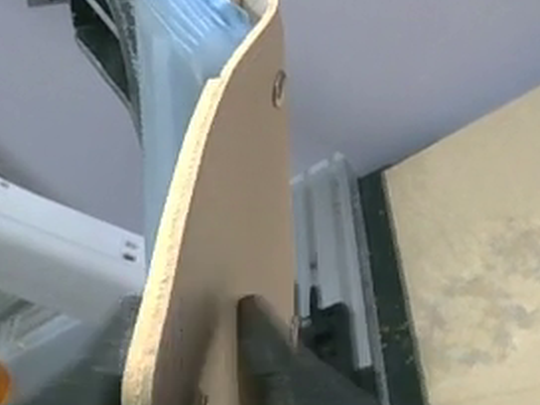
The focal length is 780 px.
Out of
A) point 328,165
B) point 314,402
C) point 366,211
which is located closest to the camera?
point 314,402

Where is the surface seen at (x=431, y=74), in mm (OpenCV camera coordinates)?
(146, -117, 732)

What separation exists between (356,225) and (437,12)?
19.9 centimetres

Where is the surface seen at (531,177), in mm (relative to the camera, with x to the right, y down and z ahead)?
(203, -19, 632)

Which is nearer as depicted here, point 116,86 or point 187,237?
point 187,237

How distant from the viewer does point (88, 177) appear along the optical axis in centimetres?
79.9

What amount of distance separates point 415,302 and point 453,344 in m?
0.057

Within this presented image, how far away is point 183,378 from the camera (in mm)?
107

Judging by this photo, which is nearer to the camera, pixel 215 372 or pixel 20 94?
pixel 215 372

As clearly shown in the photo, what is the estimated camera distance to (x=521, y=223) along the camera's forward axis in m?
0.606

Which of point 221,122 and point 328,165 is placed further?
point 328,165

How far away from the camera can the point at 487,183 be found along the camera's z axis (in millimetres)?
657

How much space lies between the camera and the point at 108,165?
78.9 cm

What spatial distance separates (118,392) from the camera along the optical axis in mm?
94

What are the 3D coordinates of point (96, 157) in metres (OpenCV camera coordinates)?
(-0.178, -0.045, 0.783)

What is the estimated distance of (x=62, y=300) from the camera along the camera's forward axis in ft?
1.537

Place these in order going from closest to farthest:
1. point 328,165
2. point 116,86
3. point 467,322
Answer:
1. point 116,86
2. point 467,322
3. point 328,165

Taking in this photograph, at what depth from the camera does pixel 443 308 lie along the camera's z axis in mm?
599

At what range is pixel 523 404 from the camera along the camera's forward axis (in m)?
0.506

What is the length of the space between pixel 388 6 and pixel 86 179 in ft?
1.133

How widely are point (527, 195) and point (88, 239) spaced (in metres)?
0.345

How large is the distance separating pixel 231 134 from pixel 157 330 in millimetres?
43

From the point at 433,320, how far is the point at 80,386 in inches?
20.73
